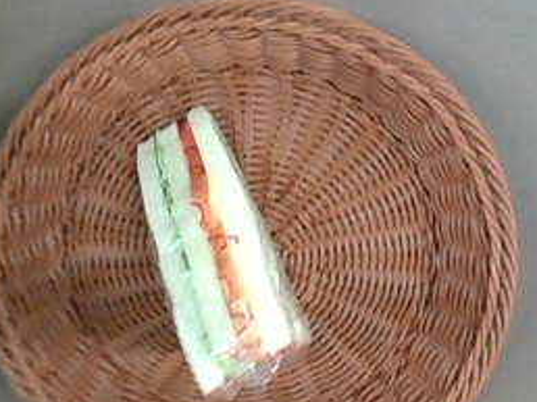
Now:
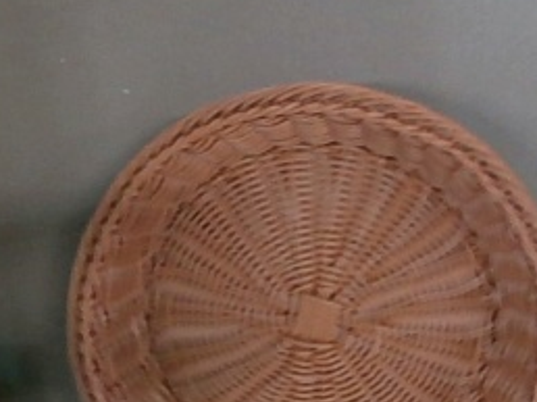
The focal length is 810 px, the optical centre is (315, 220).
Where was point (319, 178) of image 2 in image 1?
[278, 106]
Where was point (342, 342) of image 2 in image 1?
hidden
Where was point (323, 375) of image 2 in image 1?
hidden
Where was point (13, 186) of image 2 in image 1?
out of view
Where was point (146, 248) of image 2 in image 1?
[76, 153]
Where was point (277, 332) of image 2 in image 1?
hidden
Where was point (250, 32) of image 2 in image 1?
out of view
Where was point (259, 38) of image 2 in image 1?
out of view
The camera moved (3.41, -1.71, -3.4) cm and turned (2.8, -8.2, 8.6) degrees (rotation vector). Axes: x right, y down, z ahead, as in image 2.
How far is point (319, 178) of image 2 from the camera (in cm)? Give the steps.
Match in image 1: (278, 106)
Lens distortion: small
With the camera's turn undone = (278, 106) rotated by (-2.8, 8.2, -8.6) degrees = (380, 144)
Disparity in x = 380 - 319 = 61 px
Pixels from centre = 380 - 315 = 65 px
Depth = (focal length * move right - pixels from centre * move ahead) / disparity = (810 * 3.41 - 65 * (-3.4)) / 61 = (2762.1 - (-221)) / 61 = 2983.1 / 61 = 48.9 cm
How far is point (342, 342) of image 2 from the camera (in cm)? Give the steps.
Match in image 1: hidden, so can't triangulate
Depth: about 51.5 cm
